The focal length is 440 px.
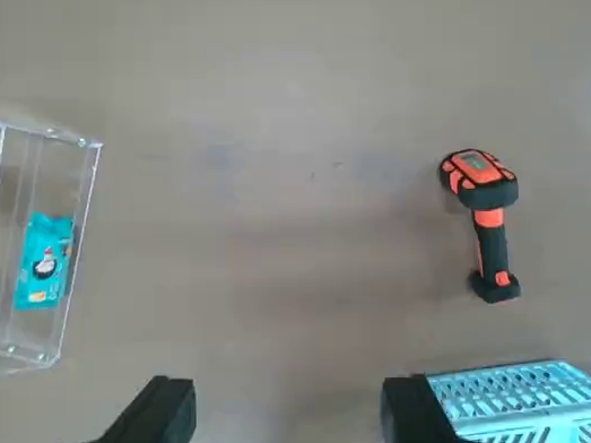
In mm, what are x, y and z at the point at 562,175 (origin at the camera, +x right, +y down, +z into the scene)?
(369, -64, 586)

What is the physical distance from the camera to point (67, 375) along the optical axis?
63.2 cm

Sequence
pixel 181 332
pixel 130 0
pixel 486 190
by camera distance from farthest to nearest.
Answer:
pixel 181 332
pixel 130 0
pixel 486 190

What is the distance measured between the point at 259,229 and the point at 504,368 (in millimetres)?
410

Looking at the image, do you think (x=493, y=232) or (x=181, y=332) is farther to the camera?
(x=181, y=332)

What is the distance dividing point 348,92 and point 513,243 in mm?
311

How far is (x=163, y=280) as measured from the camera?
61.2 centimetres

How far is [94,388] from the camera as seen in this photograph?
63.4cm

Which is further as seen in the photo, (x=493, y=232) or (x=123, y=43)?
(x=123, y=43)

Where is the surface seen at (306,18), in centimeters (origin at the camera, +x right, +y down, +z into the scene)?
(1.5, -25.6, 56.4)

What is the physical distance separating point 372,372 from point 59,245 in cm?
45.9

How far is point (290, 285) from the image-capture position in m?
0.610

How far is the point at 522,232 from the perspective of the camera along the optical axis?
597 millimetres

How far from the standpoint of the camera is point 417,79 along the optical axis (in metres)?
0.572

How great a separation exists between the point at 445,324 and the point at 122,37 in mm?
579

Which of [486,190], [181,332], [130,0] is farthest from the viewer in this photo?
[181,332]

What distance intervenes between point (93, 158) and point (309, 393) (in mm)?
443

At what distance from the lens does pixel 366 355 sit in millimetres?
624

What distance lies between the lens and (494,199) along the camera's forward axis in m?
0.498

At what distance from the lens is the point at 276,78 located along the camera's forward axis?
0.574 metres

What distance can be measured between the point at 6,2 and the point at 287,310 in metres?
0.522

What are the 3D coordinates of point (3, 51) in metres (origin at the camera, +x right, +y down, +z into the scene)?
(-0.362, -0.211, 0.574)
